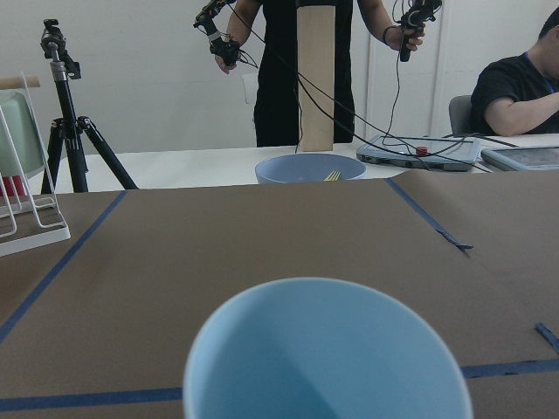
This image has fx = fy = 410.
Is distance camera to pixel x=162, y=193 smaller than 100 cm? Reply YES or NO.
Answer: YES
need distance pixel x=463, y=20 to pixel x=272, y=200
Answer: The distance of pixel x=463, y=20 from pixel x=272, y=200 is about 236.1 cm.
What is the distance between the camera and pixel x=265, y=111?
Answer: From where the picture was taken, pixel x=265, y=111 is about 154.9 cm away.
